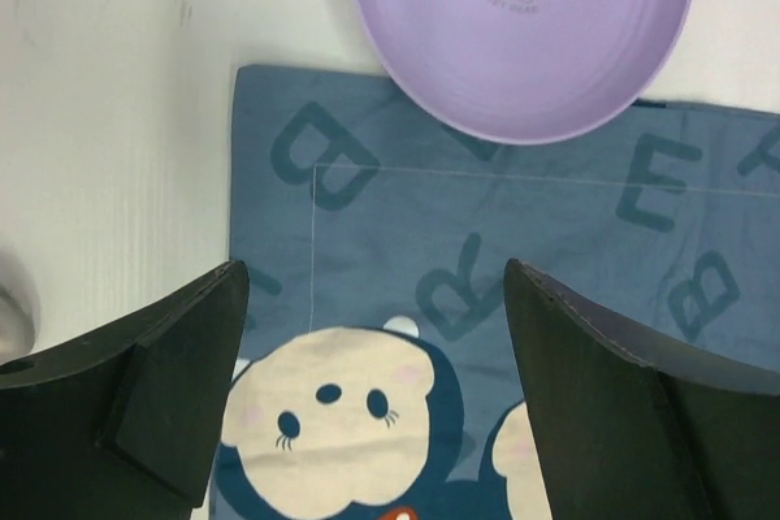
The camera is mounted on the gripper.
**Question:** For the purple plate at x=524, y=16, what's the left/right correction for the gripper? Tell me briefly.
**Answer:** Roughly 3.4in right for the purple plate.

**Question:** How far should the end effector advance along its axis to be level with the purple plate? Tell me briefly.
**Answer:** Roughly 7.7in.

